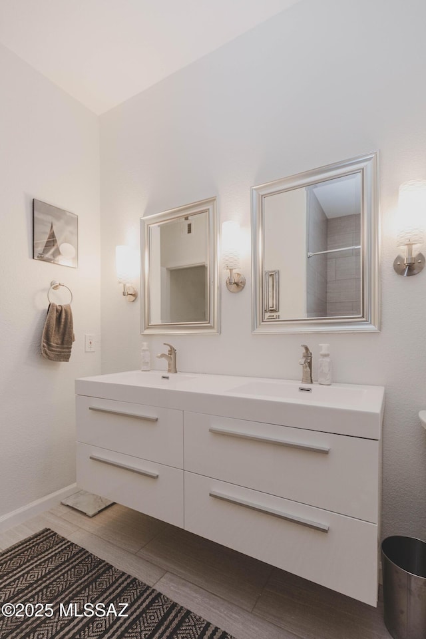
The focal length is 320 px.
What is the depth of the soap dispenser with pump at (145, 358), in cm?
196.6
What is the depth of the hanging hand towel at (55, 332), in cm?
194.4
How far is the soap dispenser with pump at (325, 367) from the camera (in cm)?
140.4
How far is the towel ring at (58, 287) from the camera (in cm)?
200.4
